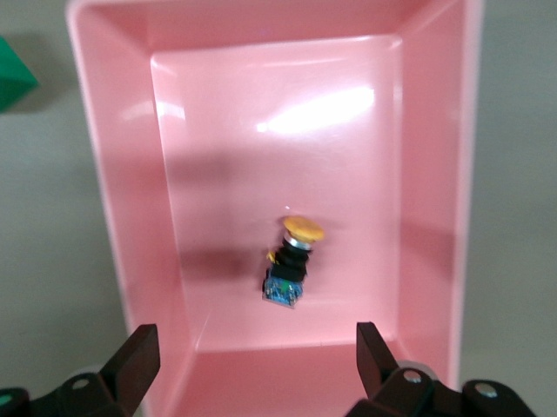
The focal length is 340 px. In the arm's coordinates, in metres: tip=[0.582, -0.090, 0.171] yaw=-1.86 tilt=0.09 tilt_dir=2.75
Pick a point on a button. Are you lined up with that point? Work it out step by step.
Button: at (291, 261)
Spot straight below the gripper: (269, 234)
Gap right in the picture: about 0.020 m
Gap up in the picture: about -0.018 m
Picture right, in the arm's axes = (cos(yaw), sin(yaw)) = (cos(-1.86), sin(-1.86)) = (-0.285, -0.958)
Picture up, in the arm's axes = (-sin(yaw), cos(yaw)) = (0.958, -0.285)
Move = gap right * picture right + gap up * picture up = 0.020 * (-0.285, -0.958) + (-0.018) * (0.958, -0.285) = (-0.023, -0.014) m
New position = tip + move = (0.582, -0.090) + (-0.023, -0.014) = (0.559, -0.104) m
Length of the move = sqrt((-0.023)^2 + (-0.014)^2) = 0.027 m
Lined up (within 0.02 m)? 0.027 >= 0.02, so no
